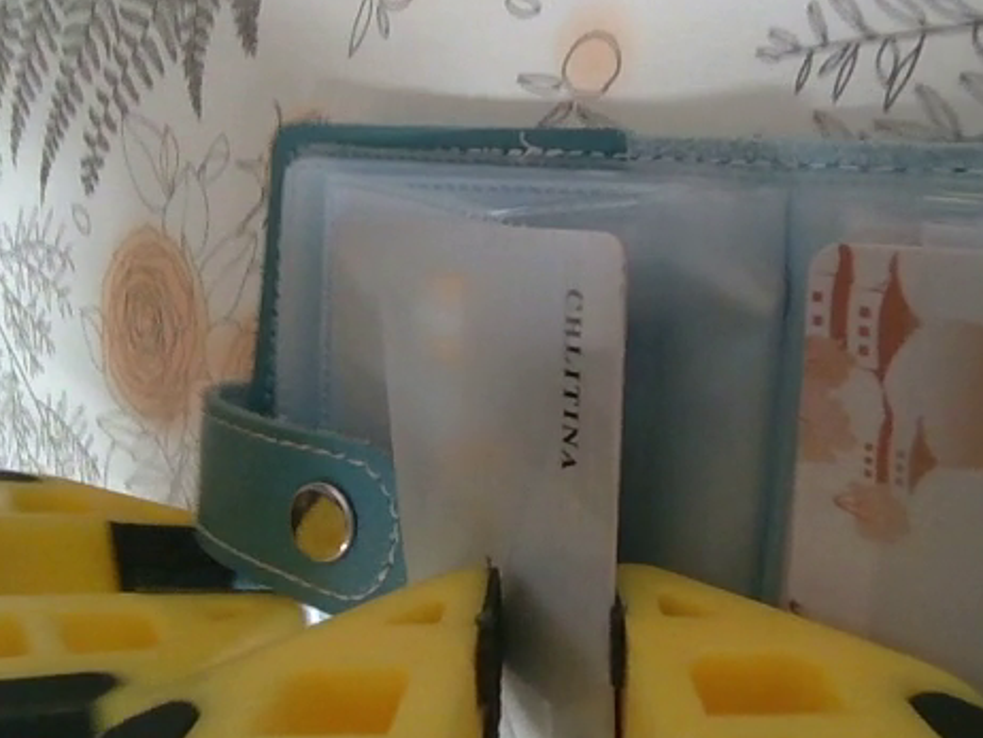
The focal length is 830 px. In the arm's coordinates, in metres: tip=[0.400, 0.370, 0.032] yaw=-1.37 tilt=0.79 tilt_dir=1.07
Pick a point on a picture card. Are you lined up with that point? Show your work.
Picture card: at (979, 417)
Going straight down, the gripper lands at: (548, 605)
Gap right in the image ≈ 0.044 m
Gap up in the image ≈ 0.023 m
Image right, in the arm's axes = (cos(yaw), sin(yaw)) = (cos(-1.37), sin(-1.37)) = (0.199, -0.980)
Image up, in the arm's axes = (-sin(yaw), cos(yaw)) = (0.980, 0.199)
Move = gap right · image right + gap up · image up = 0.044 · (0.199, -0.980) + 0.023 · (0.980, 0.199) = (0.031, -0.039) m
Goal = tip + move = (0.400, 0.370) + (0.031, -0.039) = (0.431, 0.331) m
Distance to move = √(0.031² + (-0.039)²) = 0.050 m
Lined up (within 0.02 m)? 0.050 ≥ 0.02, so no
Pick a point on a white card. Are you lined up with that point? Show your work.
White card: at (490, 396)
Going straight down, the gripper lands at: (548, 605)
Gap right in the image ≈ 0.000 m
Gap up in the image ≈ 0.024 m
Image right, in the arm's axes = (cos(yaw), sin(yaw)) = (cos(-1.37), sin(-1.37)) = (0.199, -0.980)
Image up, in the arm's axes = (-sin(yaw), cos(yaw)) = (0.980, 0.199)
Move = gap right · image right + gap up · image up = 0.000 · (0.199, -0.980) + 0.024 · (0.980, 0.199) = (0.024, 0.005) m
Goal = tip + move = (0.400, 0.370) + (0.024, 0.005) = (0.424, 0.375) m
Distance to move = √(0.024² + 0.005²) = 0.025 m
Lined up (within 0.02 m)? 0.025 ≥ 0.02, so no
